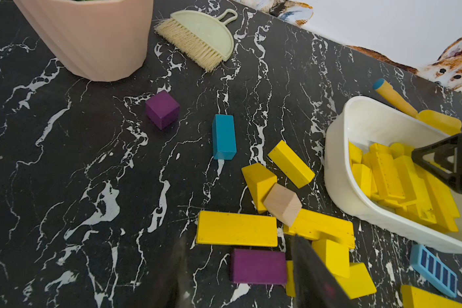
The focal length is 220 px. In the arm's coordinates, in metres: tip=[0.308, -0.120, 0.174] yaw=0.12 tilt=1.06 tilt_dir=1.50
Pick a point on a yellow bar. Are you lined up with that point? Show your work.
Yellow bar: pixel (224, 228)
Spot straight below the gripper: (189, 262)
Gap right in the picture ≈ 0.032 m
Gap up in the picture ≈ 0.029 m
Picture right, in the arm's axes = (cos(yaw), sin(yaw)) = (cos(0.12), sin(0.12)) = (0.993, 0.120)
Picture up, in the arm's axes = (-sin(yaw), cos(yaw)) = (-0.120, 0.993)
Move = gap right * picture right + gap up * picture up = 0.032 * (0.993, 0.120) + 0.029 * (-0.120, 0.993) = (0.028, 0.033) m
Goal = tip + move = (0.308, -0.120) + (0.028, 0.033) = (0.336, -0.087) m
Distance to move = sqrt(0.028^2 + 0.033^2) = 0.043 m
Lined up (within 0.02 m)? 0.043 >= 0.02, so no
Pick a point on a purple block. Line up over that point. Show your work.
Purple block: pixel (258, 266)
Spot straight below the gripper: (189, 262)
Gap right in the picture ≈ 0.070 m
Gap up in the picture ≈ -0.004 m
Picture right, in the arm's axes = (cos(yaw), sin(yaw)) = (cos(0.12), sin(0.12)) = (0.993, 0.120)
Picture up, in the arm's axes = (-sin(yaw), cos(yaw)) = (-0.120, 0.993)
Move = gap right * picture right + gap up * picture up = 0.070 * (0.993, 0.120) + (-0.004) * (-0.120, 0.993) = (0.070, 0.004) m
Goal = tip + move = (0.308, -0.120) + (0.070, 0.004) = (0.378, -0.116) m
Distance to move = sqrt(0.070^2 + 0.004^2) = 0.070 m
Lined up to begin with (within 0.02 m)? 0.070 >= 0.02, so no
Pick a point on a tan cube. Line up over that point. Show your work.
Tan cube: pixel (283, 203)
Spot straight below the gripper: (189, 262)
Gap right in the picture ≈ 0.092 m
Gap up in the picture ≈ 0.052 m
Picture right, in the arm's axes = (cos(yaw), sin(yaw)) = (cos(0.12), sin(0.12)) = (0.993, 0.120)
Picture up, in the arm's axes = (-sin(yaw), cos(yaw)) = (-0.120, 0.993)
Move = gap right * picture right + gap up * picture up = 0.092 * (0.993, 0.120) + 0.052 * (-0.120, 0.993) = (0.085, 0.063) m
Goal = tip + move = (0.308, -0.120) + (0.085, 0.063) = (0.393, -0.057) m
Distance to move = sqrt(0.085^2 + 0.063^2) = 0.106 m
Lined up to begin with (within 0.02 m)? 0.106 >= 0.02, so no
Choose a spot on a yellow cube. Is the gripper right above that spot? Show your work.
Yellow cube: pixel (333, 253)
Spot straight below the gripper: (189, 262)
Gap right in the picture ≈ 0.152 m
Gap up in the picture ≈ 0.008 m
Picture right, in the arm's axes = (cos(yaw), sin(yaw)) = (cos(0.12), sin(0.12)) = (0.993, 0.120)
Picture up, in the arm's axes = (-sin(yaw), cos(yaw)) = (-0.120, 0.993)
Move = gap right * picture right + gap up * picture up = 0.152 * (0.993, 0.120) + 0.008 * (-0.120, 0.993) = (0.150, 0.026) m
Goal = tip + move = (0.308, -0.120) + (0.150, 0.026) = (0.458, -0.094) m
Distance to move = sqrt(0.150^2 + 0.026^2) = 0.152 m
Lined up (within 0.02 m)? 0.152 >= 0.02, so no
